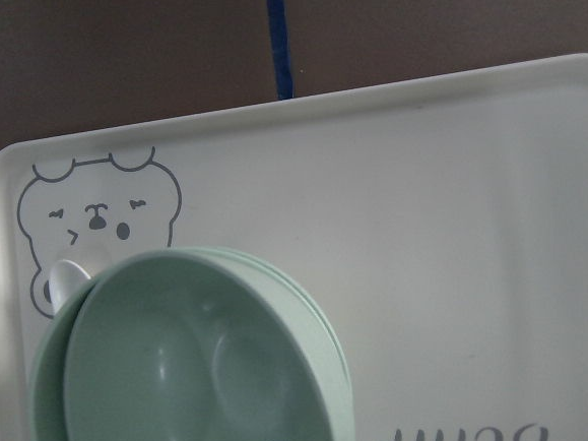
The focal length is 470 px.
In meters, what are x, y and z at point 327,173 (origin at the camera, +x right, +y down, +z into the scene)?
(0.019, -0.026, 0.261)

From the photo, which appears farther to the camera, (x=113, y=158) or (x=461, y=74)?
(x=113, y=158)

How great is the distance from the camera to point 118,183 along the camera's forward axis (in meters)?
0.286

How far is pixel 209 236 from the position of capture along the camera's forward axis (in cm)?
27.3

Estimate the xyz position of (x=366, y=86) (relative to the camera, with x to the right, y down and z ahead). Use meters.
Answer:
(0.040, -0.074, 0.259)

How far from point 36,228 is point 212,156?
0.125 meters

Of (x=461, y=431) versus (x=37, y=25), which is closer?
(x=461, y=431)

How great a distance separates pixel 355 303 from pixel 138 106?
17.5 centimetres

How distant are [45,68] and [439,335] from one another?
0.288 m

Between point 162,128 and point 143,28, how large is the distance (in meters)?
0.065

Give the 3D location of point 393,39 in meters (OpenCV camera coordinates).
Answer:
(0.054, -0.099, 0.257)

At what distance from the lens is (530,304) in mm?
239

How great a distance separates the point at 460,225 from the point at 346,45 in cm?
11.7

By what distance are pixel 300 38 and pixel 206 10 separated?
60 millimetres

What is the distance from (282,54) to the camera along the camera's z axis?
0.269 meters

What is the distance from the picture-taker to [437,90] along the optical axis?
25.0cm

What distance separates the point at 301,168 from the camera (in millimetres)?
264

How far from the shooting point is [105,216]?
0.287 m

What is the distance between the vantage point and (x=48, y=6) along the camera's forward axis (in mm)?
299

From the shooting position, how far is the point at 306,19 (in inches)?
10.50

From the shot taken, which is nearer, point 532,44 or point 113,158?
point 532,44
